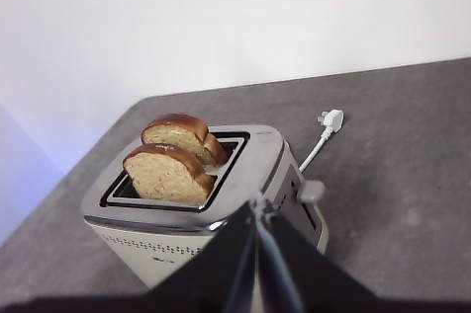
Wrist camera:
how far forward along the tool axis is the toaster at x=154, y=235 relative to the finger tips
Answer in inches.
About 10.8 inches, forward only.
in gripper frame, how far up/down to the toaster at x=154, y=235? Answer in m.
It's 0.200 metres down.
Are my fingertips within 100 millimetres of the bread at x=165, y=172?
no
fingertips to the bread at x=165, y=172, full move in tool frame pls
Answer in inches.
Move the gripper 3.9 inches left, 5.8 inches down and 12.2 inches forward.
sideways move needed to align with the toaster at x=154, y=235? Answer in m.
0.106 metres left, roughly.
